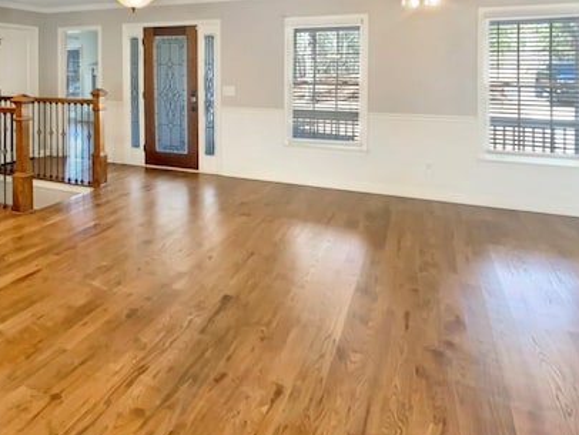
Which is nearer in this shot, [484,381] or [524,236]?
[484,381]

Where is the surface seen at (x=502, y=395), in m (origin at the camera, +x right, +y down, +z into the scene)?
(0.99, 0.83, 2.68)

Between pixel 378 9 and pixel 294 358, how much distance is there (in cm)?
537

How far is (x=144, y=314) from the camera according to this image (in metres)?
3.41

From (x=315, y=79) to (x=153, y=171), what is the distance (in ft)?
9.10

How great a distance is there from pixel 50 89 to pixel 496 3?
690cm

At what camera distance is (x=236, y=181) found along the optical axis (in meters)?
7.83

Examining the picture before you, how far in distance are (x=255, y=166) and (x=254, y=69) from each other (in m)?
1.33

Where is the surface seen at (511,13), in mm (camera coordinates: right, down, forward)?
(2414, -2226, 6558)

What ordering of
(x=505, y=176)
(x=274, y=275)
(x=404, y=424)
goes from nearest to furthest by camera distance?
1. (x=404, y=424)
2. (x=274, y=275)
3. (x=505, y=176)

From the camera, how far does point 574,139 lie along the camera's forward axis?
21.4 feet

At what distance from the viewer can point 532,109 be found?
262 inches

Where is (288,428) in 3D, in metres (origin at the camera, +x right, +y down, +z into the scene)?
(0.00, 0.89, 2.33)

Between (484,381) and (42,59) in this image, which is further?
(42,59)

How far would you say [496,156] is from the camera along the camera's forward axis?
6.84 metres

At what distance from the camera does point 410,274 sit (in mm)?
4371

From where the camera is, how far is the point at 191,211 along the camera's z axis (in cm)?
606

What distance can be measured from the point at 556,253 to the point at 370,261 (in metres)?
1.74

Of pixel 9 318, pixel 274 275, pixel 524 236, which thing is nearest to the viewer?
pixel 9 318

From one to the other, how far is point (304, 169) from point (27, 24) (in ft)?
17.0

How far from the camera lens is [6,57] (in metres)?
8.68

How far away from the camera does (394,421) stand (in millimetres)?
2427

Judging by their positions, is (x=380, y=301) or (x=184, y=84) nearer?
(x=380, y=301)
